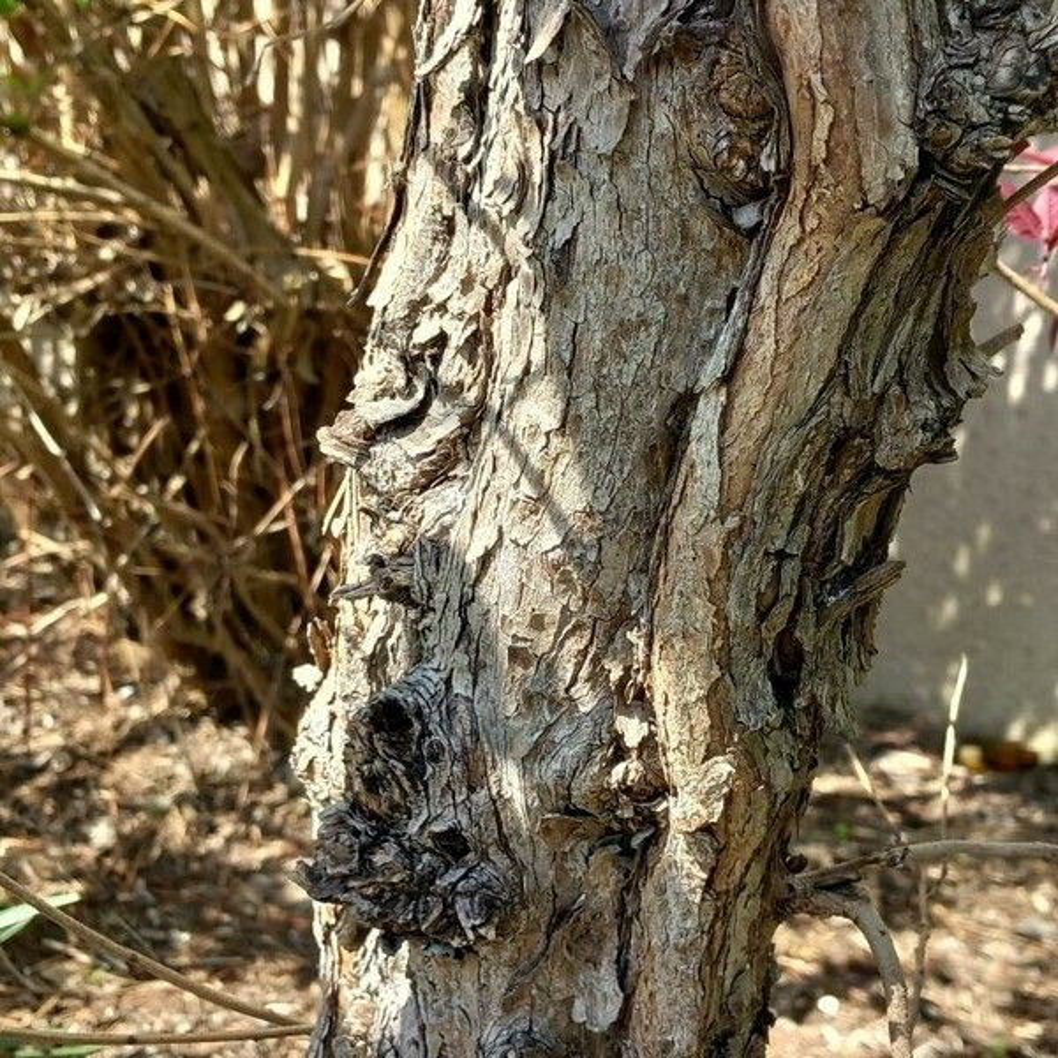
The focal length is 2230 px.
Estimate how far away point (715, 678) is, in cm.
63.3
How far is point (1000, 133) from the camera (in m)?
0.568
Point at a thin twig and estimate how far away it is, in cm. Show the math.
Pixel: (944, 831)
Edge pixels: (912, 1021), (965, 655)
Size in the image = sqrt((965 - 912)^2 + (1021 - 655)^2) = 370 px
Real size: about 13.0 cm
Distance from the camera = focal length * real size / size in the image = 2230 * 13.0 / 370 = 78.4 cm
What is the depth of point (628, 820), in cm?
66.0
